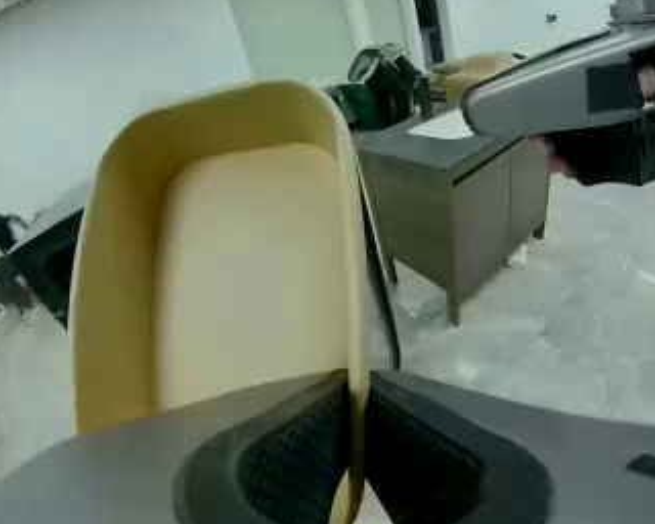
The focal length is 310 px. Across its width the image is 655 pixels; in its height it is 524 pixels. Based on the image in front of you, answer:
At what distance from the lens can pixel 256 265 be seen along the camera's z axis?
0.475 feet

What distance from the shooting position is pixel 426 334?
129.4cm

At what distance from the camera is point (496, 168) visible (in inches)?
38.00

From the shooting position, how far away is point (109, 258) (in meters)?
0.139

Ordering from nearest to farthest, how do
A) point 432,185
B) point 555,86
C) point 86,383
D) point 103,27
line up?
point 555,86, point 86,383, point 432,185, point 103,27

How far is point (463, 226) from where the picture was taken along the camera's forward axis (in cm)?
99.0

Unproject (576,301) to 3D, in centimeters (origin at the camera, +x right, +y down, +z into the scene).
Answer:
(108.8, 20.8, 113.4)

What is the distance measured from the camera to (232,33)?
110.04 inches

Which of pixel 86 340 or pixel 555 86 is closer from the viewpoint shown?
pixel 555 86

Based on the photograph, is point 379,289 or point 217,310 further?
point 379,289

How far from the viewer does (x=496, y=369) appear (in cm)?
106.9

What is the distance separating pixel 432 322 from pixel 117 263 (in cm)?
134.3

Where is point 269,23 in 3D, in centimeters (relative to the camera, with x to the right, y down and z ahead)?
(-72.6, -273.0, 293.2)

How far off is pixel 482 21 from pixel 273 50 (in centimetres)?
377.1

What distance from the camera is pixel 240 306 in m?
0.146

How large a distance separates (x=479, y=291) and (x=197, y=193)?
1.449m

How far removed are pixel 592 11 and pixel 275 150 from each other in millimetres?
5992

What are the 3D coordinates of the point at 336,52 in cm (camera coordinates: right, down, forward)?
(8.6, -271.1, 345.0)

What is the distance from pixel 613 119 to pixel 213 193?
0.183 metres

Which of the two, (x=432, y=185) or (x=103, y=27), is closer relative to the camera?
(x=432, y=185)

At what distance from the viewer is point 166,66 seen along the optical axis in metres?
2.642

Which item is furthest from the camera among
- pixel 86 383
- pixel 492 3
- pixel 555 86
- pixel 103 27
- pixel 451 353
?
pixel 492 3
